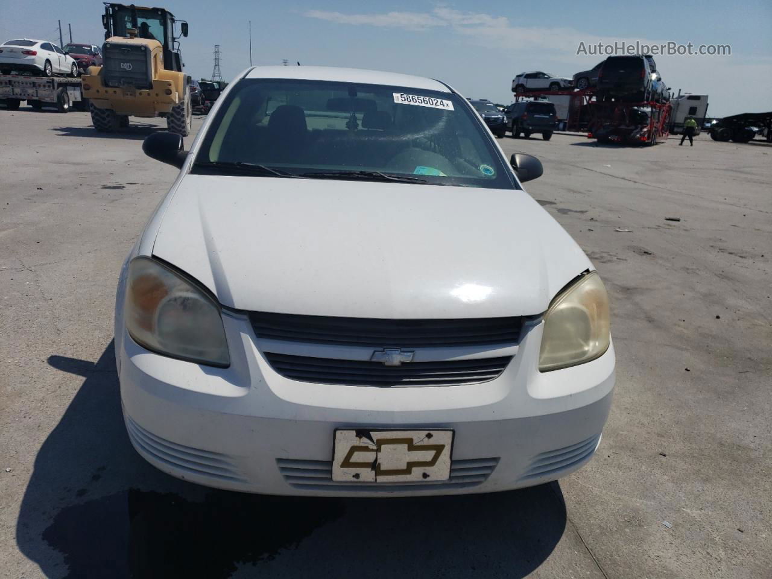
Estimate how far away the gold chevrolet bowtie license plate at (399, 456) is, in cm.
177.2
